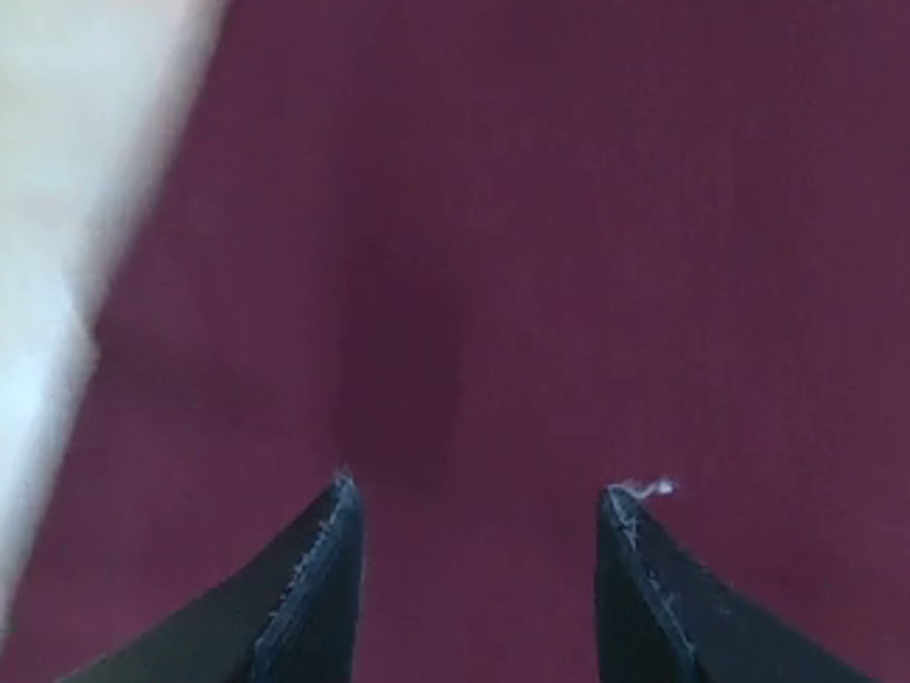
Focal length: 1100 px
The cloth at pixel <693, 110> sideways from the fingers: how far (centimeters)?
Should be 4.0 cm right.

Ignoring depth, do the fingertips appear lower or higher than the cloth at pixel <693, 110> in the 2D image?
The fingertips are lower in the 2D image.

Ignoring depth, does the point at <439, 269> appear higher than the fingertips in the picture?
Yes.

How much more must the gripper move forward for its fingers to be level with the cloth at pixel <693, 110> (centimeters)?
About 8.8 cm.

